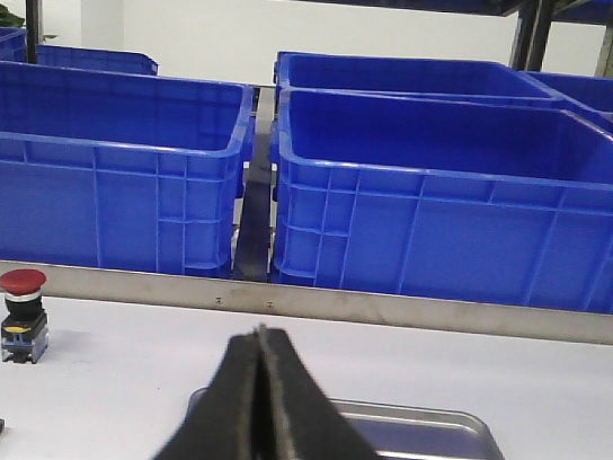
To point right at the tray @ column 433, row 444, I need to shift 134 mm right and 235 mm down.
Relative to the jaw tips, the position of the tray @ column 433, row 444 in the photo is lower.
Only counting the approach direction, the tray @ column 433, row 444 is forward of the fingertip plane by 240 mm.
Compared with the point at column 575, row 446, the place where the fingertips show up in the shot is higher.
